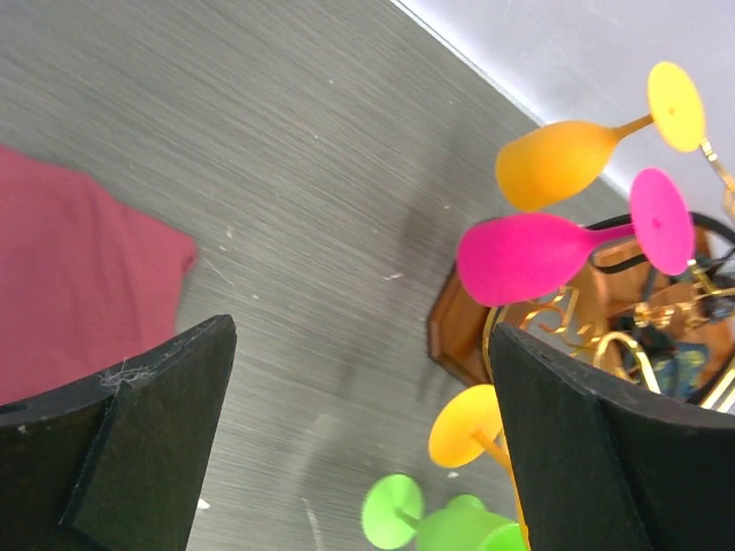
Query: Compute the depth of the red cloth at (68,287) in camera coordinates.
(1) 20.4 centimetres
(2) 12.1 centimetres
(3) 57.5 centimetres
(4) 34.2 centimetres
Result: (4) 34.2 centimetres
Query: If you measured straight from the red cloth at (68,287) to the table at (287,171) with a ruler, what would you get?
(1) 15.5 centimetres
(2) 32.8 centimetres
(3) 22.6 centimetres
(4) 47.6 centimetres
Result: (3) 22.6 centimetres
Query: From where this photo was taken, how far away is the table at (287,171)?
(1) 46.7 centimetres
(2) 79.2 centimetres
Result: (1) 46.7 centimetres
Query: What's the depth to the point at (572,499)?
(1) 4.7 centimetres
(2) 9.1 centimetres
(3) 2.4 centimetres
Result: (2) 9.1 centimetres
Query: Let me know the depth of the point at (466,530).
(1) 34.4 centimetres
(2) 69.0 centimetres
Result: (1) 34.4 centimetres
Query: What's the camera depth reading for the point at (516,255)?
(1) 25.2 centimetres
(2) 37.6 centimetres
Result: (2) 37.6 centimetres
